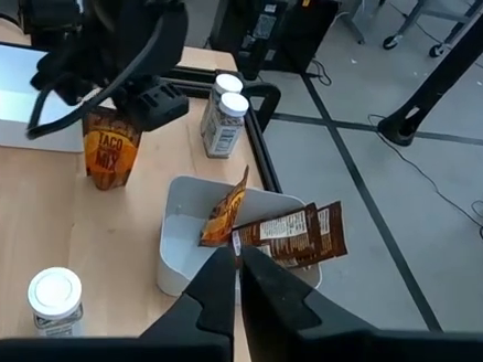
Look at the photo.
Determine the physical width of the packet at 110,134.
1: 68 mm
2: 22 mm
3: 38 mm
Answer: 1
what is distance of the packet at 110,134 to the camera
1: 82 mm
2: 453 mm
3: 145 mm
4: 256 mm
Answer: 2
Could you estimate how far the white-capped jar at 54,286 is from the camera?
1: 168 mm
2: 312 mm
3: 1069 mm
4: 577 mm
Answer: 2
